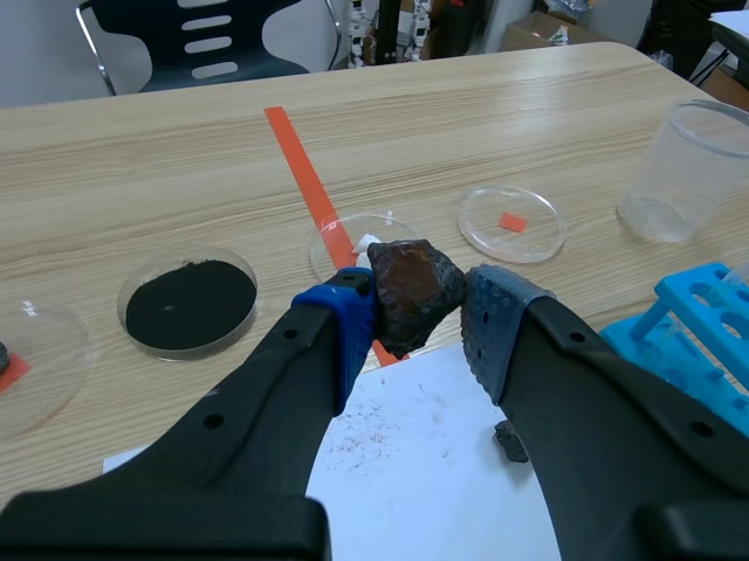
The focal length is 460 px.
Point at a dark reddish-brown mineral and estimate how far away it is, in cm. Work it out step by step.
Location: (419, 285)
Opposite edges: (379, 301), (465, 291)
Size in the image = sqrt((465 - 379)**2 + (301 - 291)**2) = 87 px
Real size ~ 2.8 cm
Depth = focal length * real size / size in the image = 460 * 2.8 / 87 = 14.8 cm
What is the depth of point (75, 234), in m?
0.343
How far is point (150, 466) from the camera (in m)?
0.069
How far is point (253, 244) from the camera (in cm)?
35.1
